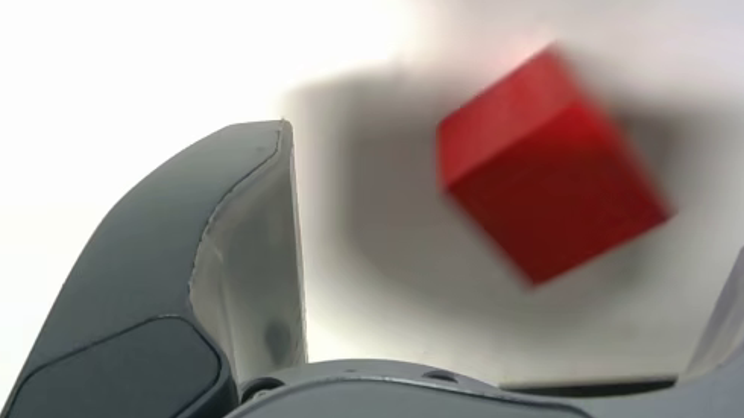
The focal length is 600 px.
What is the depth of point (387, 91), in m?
0.181
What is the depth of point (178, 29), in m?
0.185
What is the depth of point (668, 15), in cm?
15.5
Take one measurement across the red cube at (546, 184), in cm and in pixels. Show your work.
Real size ≈ 5.3 cm
Endpoints: (483, 92), (596, 256)
Size in pixels = sqrt((596 - 483)^2 + (256 - 92)^2) = 199 px
